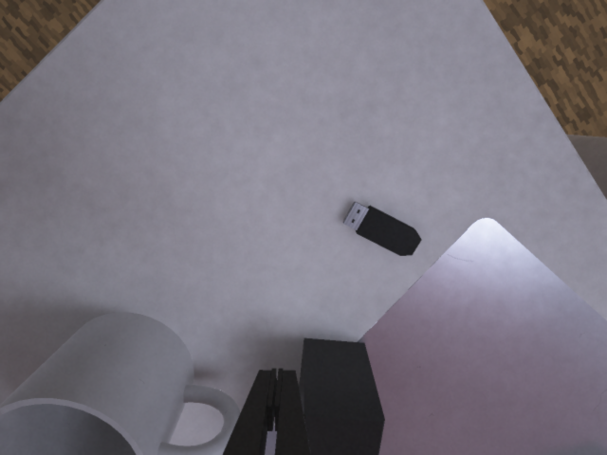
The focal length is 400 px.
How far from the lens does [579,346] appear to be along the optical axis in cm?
25.5

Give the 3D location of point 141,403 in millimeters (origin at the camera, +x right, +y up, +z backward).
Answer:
(-78, -85, -195)

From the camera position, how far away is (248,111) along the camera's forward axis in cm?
21.7

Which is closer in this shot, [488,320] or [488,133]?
[488,133]

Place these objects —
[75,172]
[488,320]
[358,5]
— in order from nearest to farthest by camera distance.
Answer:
1. [358,5]
2. [75,172]
3. [488,320]

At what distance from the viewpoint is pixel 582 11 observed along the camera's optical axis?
40.07 inches

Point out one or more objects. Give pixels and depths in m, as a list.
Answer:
- mug [116,388]: 0.191 m
- plug [382,229]: 0.227 m
- box [340,398]: 0.201 m

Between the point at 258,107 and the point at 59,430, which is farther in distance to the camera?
the point at 59,430

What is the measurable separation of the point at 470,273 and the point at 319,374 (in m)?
0.11

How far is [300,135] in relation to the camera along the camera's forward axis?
0.723 ft

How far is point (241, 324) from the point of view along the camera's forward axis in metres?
0.25

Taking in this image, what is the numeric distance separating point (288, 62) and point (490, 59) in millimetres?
105

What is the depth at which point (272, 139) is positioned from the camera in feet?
0.72

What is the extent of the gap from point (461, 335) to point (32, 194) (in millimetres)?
267

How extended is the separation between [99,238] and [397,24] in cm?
20.2

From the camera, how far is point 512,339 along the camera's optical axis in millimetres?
253

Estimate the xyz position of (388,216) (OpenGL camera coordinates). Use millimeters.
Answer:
(47, 6, -225)

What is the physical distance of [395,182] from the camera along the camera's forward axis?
0.23 meters
